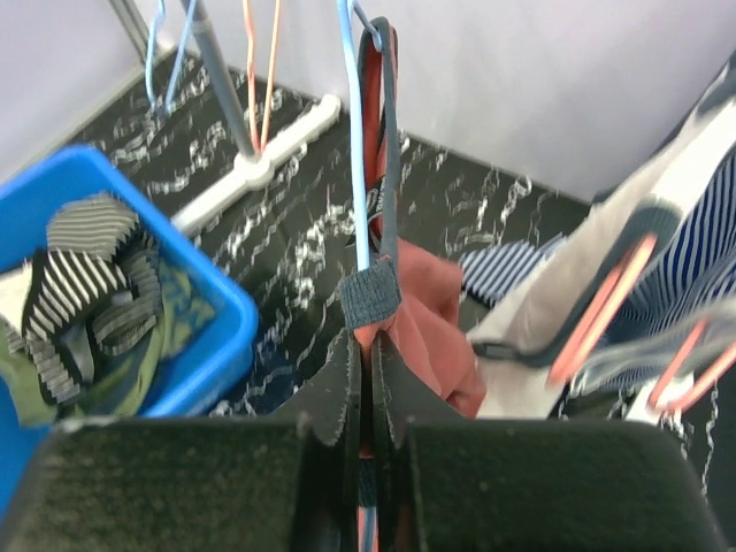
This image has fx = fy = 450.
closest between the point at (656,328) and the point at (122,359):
point at (656,328)
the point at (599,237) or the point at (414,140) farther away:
point at (414,140)
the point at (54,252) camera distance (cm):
45.3
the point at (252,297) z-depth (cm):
61.2
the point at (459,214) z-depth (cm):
66.4
